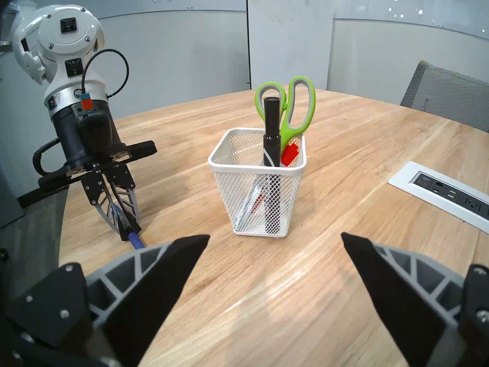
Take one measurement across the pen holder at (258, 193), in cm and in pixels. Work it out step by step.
Physical size ≈ 13.5 cm
Edges: (251, 235), (259, 128)
Apparent size = √((259 - 251)² + (235 - 128)²) = 107 px
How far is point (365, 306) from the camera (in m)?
0.198
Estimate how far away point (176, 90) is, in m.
1.862
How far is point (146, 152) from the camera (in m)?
0.278
